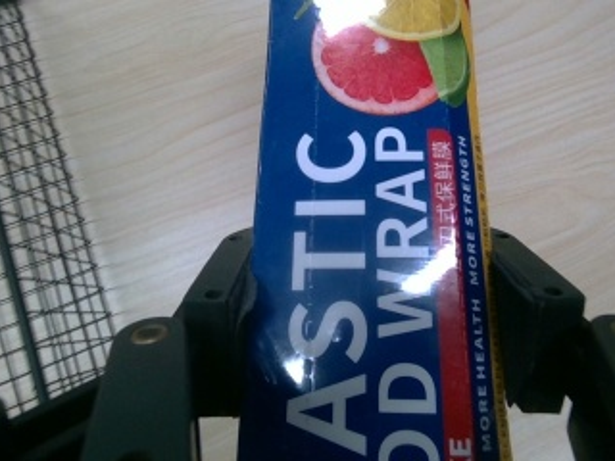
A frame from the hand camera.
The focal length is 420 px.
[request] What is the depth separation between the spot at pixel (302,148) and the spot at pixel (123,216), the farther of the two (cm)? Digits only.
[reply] 13.8
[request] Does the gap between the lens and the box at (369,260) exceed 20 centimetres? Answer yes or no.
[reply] No
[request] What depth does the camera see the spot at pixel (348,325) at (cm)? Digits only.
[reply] 7.9
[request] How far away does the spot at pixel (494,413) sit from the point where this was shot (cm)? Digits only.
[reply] 7.2
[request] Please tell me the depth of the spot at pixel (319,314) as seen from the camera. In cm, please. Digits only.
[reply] 8.0
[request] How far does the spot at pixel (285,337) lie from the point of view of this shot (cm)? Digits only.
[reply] 8.0
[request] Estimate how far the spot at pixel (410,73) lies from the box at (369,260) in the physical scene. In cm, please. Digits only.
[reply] 4.4
